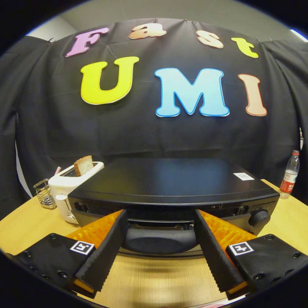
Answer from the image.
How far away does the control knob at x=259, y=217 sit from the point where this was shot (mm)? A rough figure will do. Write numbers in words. one hundred forty-one millimetres
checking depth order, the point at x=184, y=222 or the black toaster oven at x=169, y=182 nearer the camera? the point at x=184, y=222
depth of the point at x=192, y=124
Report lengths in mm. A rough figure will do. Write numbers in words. six hundred five millimetres
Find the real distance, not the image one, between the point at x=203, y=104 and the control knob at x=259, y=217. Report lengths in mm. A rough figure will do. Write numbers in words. five hundred eighty-eight millimetres
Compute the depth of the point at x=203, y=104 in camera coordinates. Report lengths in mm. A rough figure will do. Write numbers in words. five hundred eighty-eight millimetres
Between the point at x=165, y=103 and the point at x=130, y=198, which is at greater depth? the point at x=165, y=103
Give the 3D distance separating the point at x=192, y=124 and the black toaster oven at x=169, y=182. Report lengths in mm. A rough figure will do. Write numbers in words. four hundred seventy millimetres
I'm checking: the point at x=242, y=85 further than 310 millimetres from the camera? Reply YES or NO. YES
